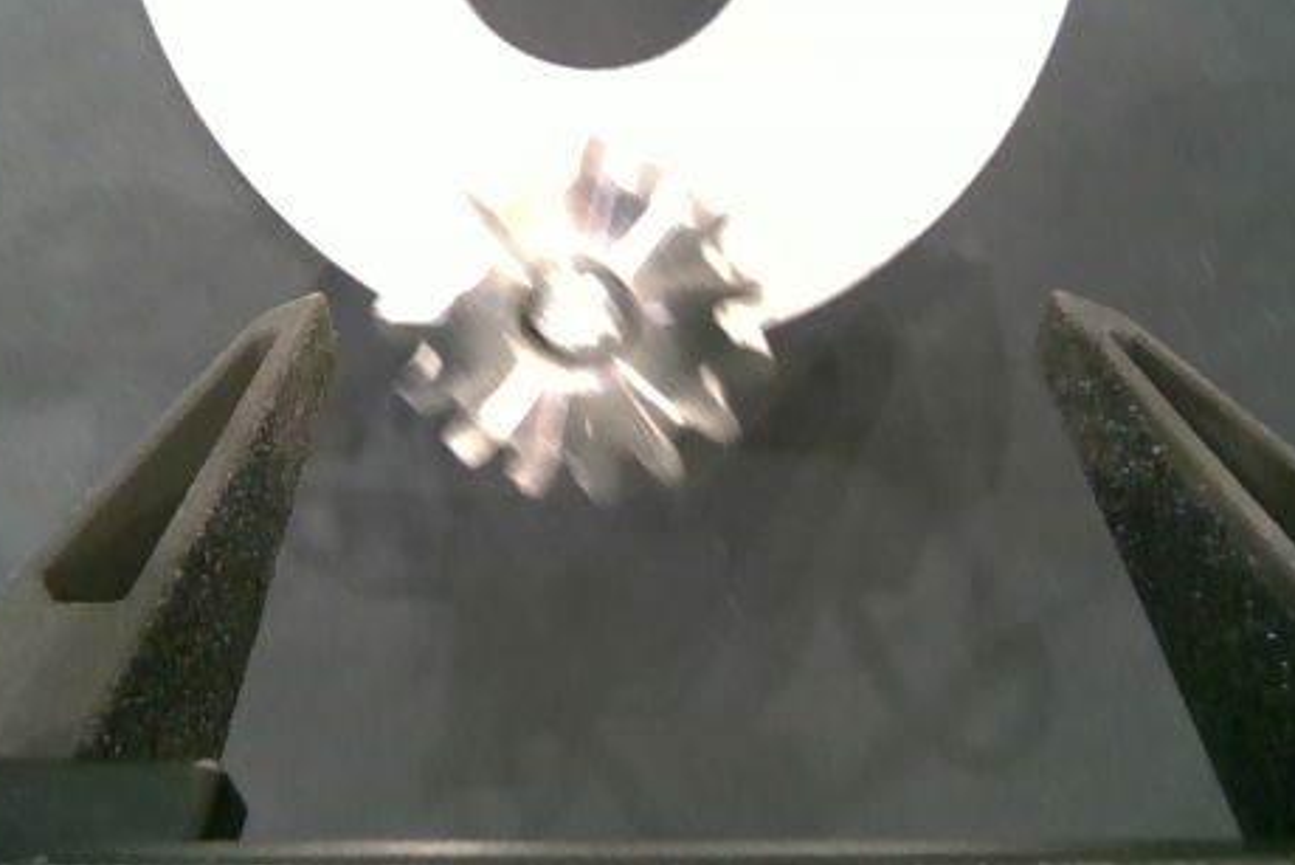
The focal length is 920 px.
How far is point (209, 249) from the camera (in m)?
0.154
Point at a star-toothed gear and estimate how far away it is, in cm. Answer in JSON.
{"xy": [584, 350], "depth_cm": 10.9}
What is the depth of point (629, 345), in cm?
10.9
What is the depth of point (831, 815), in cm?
19.0
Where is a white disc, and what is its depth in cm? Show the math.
Location: (829, 108)
Edges: (187, 88), (1028, 88)
Size in the image = 1028 - 187 = 841 px
Actual size ~ 12.7 cm
Depth = focal length * actual size / size in the image = 920 * 12.7 / 841 = 13.9 cm
